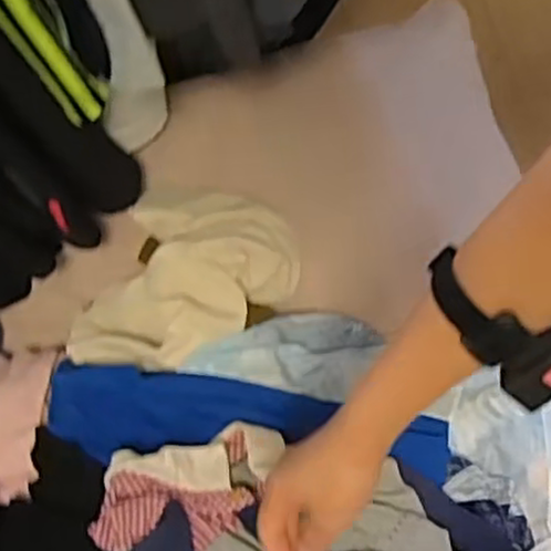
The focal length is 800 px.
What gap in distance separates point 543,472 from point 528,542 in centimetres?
7.3

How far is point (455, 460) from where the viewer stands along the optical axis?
0.789 m

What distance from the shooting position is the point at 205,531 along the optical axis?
0.677m

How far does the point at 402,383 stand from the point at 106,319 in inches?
17.36

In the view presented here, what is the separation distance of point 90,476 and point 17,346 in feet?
0.605

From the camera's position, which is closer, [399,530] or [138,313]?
[399,530]

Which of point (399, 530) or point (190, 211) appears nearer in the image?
point (399, 530)

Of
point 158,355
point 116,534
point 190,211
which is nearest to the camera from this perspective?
point 116,534

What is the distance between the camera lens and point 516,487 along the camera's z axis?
775mm

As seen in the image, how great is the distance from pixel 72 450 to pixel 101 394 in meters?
0.060

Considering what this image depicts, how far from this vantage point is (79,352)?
799 mm

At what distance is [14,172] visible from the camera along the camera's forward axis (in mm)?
690

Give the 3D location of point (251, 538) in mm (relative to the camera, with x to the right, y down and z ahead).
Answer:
(-20, 225, 668)

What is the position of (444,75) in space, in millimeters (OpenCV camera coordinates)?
(186, -217, 898)

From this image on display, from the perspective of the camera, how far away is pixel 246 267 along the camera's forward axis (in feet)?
2.641

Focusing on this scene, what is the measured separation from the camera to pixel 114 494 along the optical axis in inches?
26.90

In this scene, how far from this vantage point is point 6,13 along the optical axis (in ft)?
1.876

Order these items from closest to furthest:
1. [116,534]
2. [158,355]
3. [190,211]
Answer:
[116,534] < [158,355] < [190,211]

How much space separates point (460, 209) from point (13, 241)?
1.391 ft

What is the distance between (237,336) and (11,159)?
25.7cm

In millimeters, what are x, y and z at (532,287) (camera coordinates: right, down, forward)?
(130, 7, 405)

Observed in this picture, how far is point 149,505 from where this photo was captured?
0.664m
